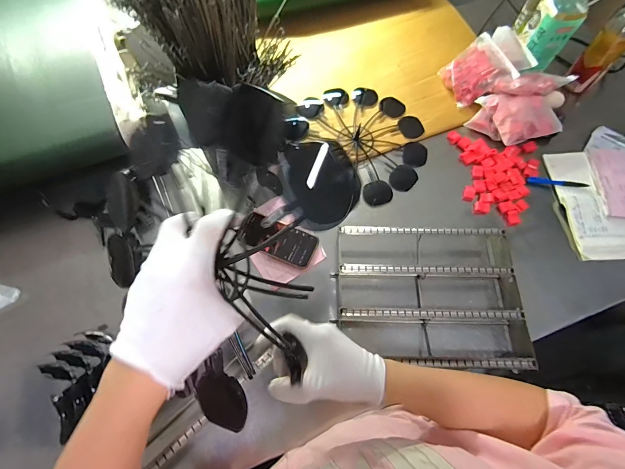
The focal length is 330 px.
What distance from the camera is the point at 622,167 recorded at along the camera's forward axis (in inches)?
27.95

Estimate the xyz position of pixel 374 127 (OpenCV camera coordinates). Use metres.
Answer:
(0.144, -0.250, 0.759)

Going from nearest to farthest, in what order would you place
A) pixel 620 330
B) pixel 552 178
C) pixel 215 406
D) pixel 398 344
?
pixel 215 406, pixel 398 344, pixel 552 178, pixel 620 330

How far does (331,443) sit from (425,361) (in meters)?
0.185

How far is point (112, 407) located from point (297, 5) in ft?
3.583

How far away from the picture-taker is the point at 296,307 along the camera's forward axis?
83.3 cm

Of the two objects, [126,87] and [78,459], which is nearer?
[78,459]

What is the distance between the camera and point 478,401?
37.0 centimetres

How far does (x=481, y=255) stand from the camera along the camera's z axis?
0.690 metres

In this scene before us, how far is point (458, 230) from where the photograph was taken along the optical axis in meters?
0.602

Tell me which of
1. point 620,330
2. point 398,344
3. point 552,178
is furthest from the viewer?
point 620,330

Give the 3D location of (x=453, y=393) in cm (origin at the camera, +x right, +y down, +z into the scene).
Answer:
(16.1, 18.1, 37.2)

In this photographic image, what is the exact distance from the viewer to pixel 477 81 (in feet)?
2.458

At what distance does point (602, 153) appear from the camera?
0.722 meters

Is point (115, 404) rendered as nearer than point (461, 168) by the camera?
Yes

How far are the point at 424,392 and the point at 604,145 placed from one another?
74.9 cm

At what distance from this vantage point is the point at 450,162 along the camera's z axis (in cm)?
73.2

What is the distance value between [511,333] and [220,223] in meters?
0.546

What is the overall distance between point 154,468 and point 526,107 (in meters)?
0.952

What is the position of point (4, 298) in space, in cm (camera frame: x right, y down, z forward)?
(-57.2, 11.9, 60.7)

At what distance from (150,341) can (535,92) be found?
846mm

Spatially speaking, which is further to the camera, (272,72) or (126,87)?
(126,87)

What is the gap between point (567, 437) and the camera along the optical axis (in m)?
0.317
